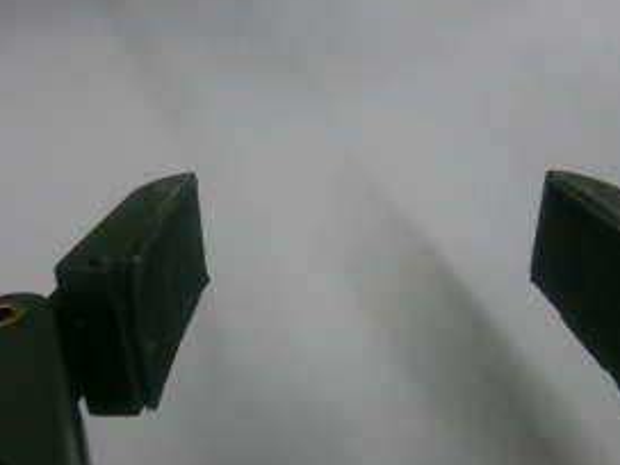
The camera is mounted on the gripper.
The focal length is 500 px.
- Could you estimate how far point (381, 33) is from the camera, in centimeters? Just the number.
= 18.9
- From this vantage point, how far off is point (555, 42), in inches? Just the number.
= 6.5
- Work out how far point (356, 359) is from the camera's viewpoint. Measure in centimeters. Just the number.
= 13.7
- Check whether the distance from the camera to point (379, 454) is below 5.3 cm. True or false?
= False
